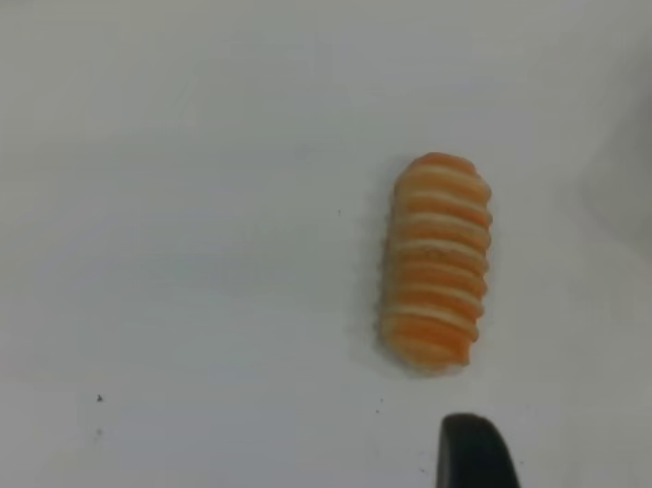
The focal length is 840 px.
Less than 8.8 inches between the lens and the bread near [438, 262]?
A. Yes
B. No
B
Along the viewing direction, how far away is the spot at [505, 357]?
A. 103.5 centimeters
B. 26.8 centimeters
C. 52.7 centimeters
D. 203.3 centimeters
C
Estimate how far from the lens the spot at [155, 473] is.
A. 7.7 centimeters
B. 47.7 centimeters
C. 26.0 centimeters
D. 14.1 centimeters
B
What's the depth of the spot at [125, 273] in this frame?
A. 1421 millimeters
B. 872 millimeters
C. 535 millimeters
C
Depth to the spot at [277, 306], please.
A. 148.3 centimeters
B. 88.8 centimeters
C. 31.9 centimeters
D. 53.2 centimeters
D
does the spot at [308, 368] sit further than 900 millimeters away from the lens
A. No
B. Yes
A
